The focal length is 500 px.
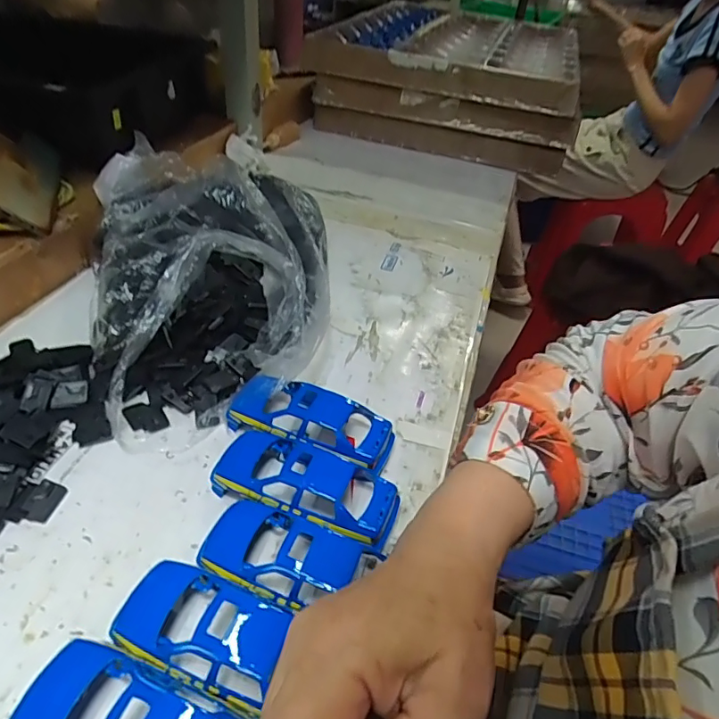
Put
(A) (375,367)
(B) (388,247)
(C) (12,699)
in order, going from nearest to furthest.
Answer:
1. (C) (12,699)
2. (A) (375,367)
3. (B) (388,247)

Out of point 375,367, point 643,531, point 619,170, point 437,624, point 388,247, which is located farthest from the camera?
point 619,170

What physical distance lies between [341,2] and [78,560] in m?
2.220

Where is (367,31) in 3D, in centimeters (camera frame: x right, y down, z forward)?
(1.5, -62.9, 96.1)

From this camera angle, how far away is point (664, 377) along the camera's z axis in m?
0.244

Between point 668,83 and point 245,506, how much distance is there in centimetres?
169.2

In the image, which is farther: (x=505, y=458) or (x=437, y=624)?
(x=505, y=458)

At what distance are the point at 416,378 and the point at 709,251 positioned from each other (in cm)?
189.9

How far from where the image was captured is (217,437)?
392 mm

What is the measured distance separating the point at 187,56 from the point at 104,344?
46.6cm

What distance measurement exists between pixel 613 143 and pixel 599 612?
5.643 ft

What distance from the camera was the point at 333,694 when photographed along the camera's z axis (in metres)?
0.157

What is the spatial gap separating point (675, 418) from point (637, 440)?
41mm

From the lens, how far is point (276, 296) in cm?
47.7

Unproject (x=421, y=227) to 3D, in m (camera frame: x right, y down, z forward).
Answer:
(0.084, -0.178, 0.678)

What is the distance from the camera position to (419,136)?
0.889 m

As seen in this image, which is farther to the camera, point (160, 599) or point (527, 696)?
point (527, 696)

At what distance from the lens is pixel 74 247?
51.2cm

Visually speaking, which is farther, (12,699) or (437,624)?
(12,699)

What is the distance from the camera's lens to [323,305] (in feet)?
1.532

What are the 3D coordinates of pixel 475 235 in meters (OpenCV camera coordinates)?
(0.158, -0.168, 0.681)

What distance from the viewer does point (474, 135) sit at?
33.95 inches

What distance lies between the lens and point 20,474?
1.138ft
